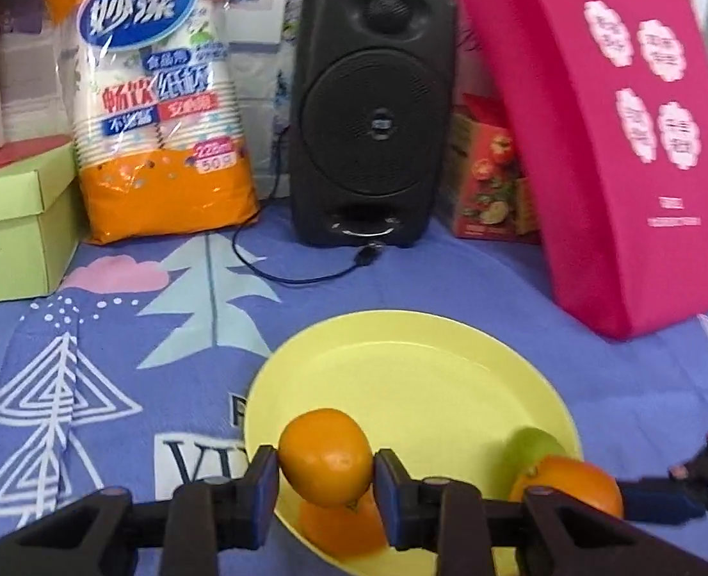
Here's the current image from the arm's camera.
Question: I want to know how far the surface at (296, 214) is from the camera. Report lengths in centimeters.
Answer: Close to 38.2 cm.

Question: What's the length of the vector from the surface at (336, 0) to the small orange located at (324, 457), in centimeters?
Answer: About 30.3 cm apart.

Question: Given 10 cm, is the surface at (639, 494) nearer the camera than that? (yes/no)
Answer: no

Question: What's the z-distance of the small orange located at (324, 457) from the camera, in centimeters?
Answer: It's about 13.5 cm away.

